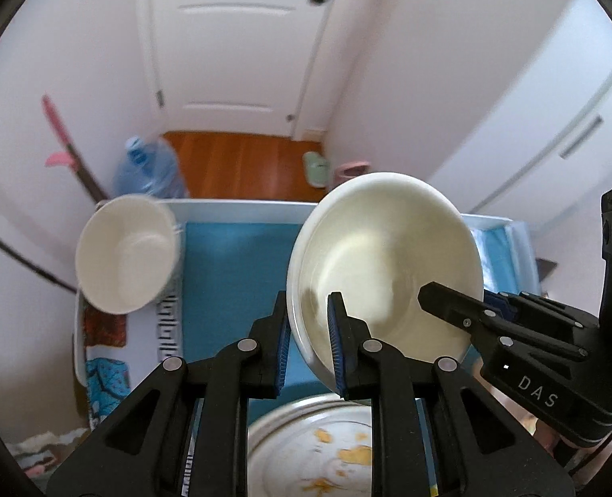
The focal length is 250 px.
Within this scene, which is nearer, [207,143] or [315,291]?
[315,291]

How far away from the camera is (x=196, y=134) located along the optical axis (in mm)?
1278

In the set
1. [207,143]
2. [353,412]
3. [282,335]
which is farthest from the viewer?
[207,143]

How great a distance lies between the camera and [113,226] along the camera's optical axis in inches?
8.04

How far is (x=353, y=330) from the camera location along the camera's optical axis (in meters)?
0.09

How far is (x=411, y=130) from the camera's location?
0.58 metres

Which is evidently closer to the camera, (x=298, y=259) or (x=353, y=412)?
(x=298, y=259)

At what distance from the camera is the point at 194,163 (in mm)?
1199

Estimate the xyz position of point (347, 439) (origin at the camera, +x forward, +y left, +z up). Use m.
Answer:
(0.186, -0.039, -0.188)

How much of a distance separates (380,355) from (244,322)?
0.18 metres

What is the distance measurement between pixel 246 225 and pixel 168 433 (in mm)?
245

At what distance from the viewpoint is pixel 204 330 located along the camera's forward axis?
219mm

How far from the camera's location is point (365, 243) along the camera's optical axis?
6.24 inches

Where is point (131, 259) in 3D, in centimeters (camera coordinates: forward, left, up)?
(22.3, 19.3, -1.3)

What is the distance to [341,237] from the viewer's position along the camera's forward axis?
0.15m

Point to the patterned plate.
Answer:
[322,460]

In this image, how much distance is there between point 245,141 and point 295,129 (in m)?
0.30

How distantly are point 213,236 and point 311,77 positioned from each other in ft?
3.60
